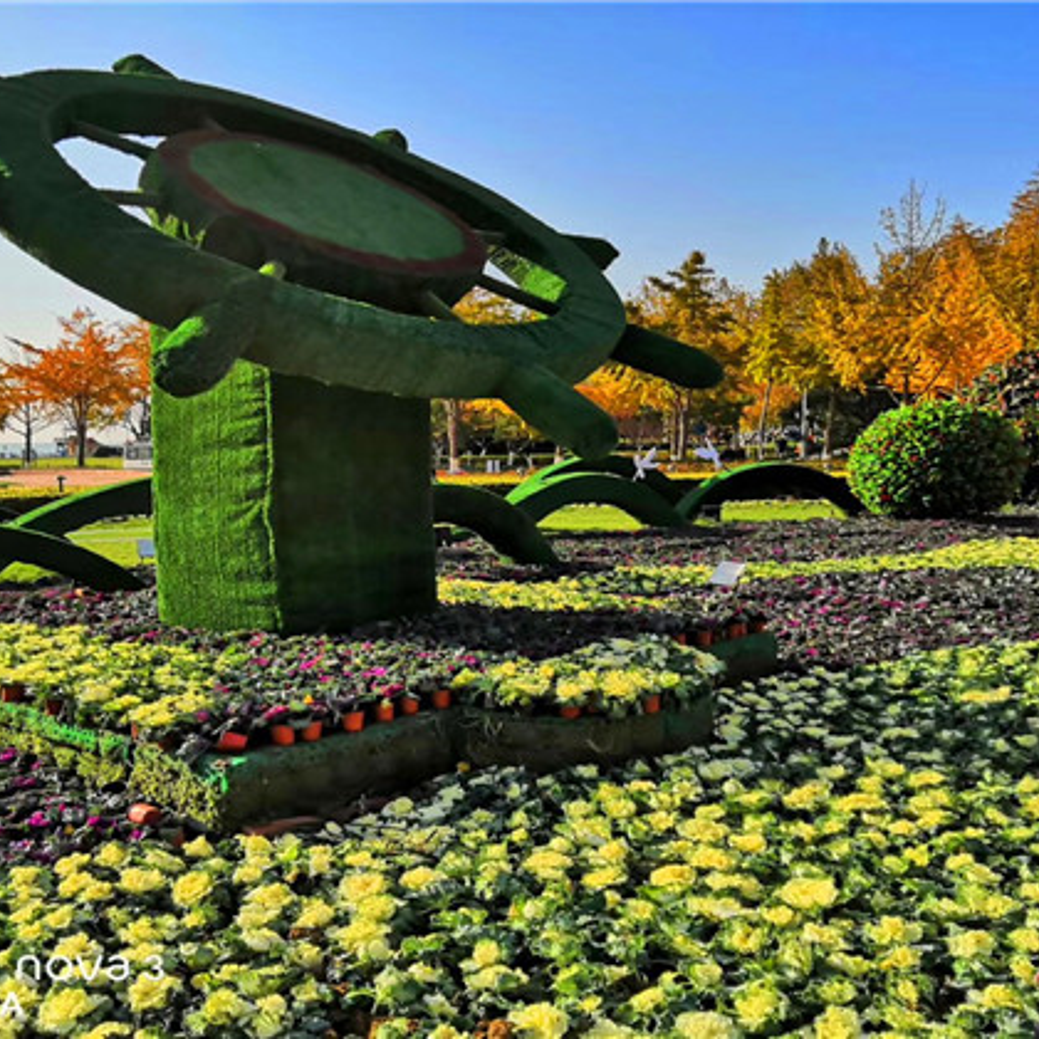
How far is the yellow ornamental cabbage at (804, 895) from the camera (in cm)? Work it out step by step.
Edges: (778, 893), (837, 896)
Physical size ≈ 15.3 cm
Size in pixels = sqrt((837 - 778)^2 + (896 - 893)^2) = 59 px
Focal length ≈ 1030 px
Distance = focal length * physical size / size in pixels = 1030 * 15.3 / 59 = 267.1 cm
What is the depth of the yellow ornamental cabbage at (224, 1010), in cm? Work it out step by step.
Edges: (201, 1008), (253, 1008)
Physical size ≈ 11.4 cm
Size in pixels = 253 - 201 = 52 px
Distance = focal length * physical size / size in pixels = 1030 * 11.4 / 52 = 225.8 cm
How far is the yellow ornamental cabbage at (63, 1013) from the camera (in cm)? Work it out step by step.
Edges: (38, 1009), (98, 1009)
Physical size ≈ 13.0 cm
Size in pixels = 98 - 38 = 60 px
Distance = focal length * physical size / size in pixels = 1030 * 13.0 / 60 = 223.2 cm
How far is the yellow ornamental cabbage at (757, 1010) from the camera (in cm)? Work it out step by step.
Edges: (734, 1005), (787, 1005)
Physical size ≈ 11.2 cm
Size in pixels = 787 - 734 = 53 px
Distance = focal length * physical size / size in pixels = 1030 * 11.2 / 53 = 217.7 cm
